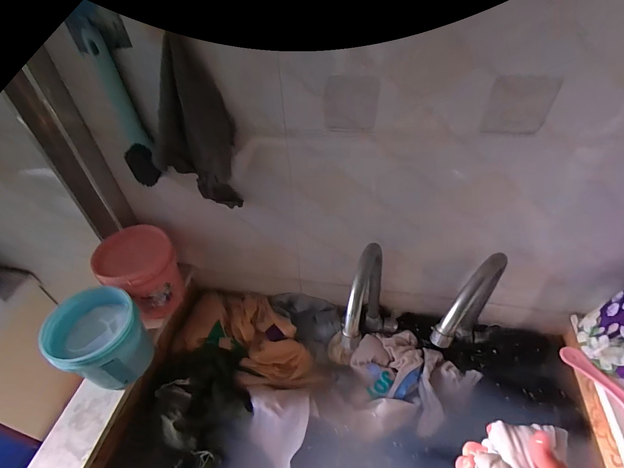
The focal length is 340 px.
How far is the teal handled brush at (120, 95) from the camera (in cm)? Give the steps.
Edge pixels: (94, 26), (150, 186)
Real size across the line of sight ≈ 22.2 cm
Size in pixels = √((150 − 94)² + (186 − 26)²) = 170 px
Depth = focal length × real size ÷ size in pixels = 340 × 22.2 ÷ 170 = 44.4 cm
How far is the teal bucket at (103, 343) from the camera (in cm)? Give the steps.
Edge pixels: (38, 341), (153, 342)
Real size across the line of sight ≈ 17.2 cm
Size in pixels = √((153 − 38)² + (342 − 341)²) = 115 px
Depth = focal length × real size ÷ size in pixels = 340 × 17.2 ÷ 115 = 50.9 cm
